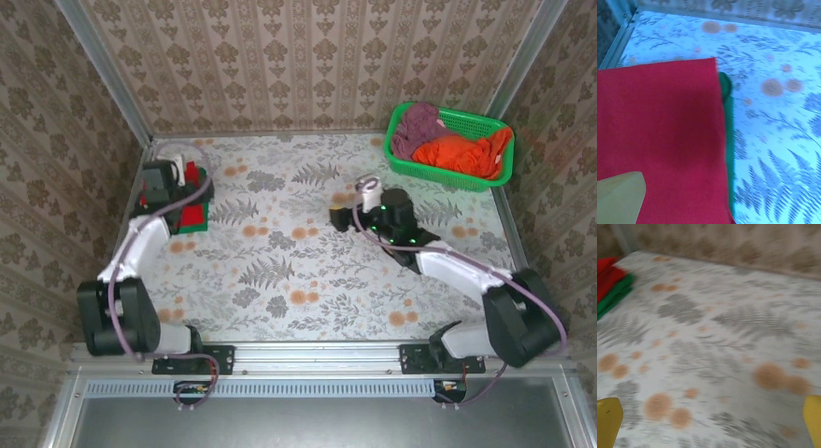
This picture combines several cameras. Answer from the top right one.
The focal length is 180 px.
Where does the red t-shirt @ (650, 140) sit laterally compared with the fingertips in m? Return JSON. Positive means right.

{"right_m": -0.095}

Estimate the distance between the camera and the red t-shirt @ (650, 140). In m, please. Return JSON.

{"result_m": 0.207}

